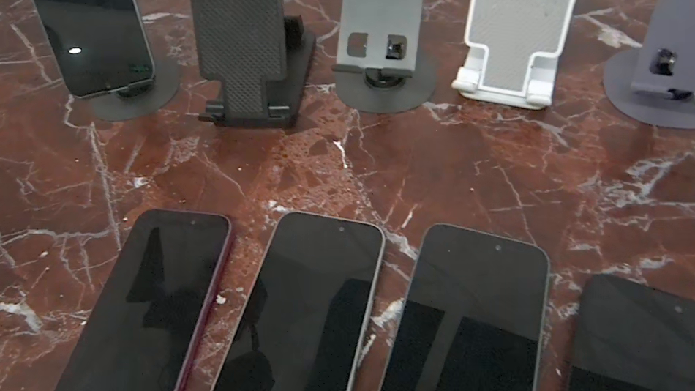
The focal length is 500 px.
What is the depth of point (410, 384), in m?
0.25
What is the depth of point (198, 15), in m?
0.36
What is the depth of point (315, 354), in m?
0.27
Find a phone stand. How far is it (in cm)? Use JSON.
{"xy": [116, 106], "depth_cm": 43.6}
